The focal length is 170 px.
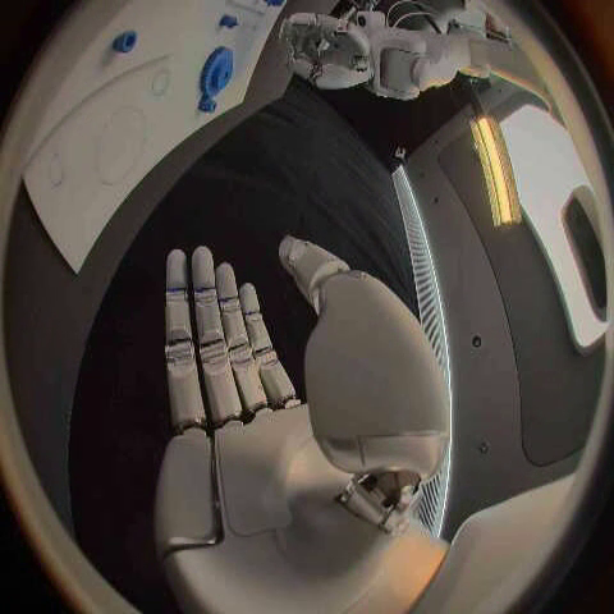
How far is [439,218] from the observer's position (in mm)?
1788

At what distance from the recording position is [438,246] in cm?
175.5

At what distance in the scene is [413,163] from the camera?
2.347 metres

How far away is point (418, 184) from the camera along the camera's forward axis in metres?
2.197

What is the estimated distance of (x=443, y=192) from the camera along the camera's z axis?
1764 mm

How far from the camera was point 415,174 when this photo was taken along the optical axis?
229.2cm

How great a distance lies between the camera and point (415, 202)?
221.9 centimetres

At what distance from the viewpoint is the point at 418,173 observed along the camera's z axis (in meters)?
2.217

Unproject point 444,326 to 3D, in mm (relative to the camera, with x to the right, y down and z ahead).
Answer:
(1543, 177, 1495)

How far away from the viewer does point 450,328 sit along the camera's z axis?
1.424 meters
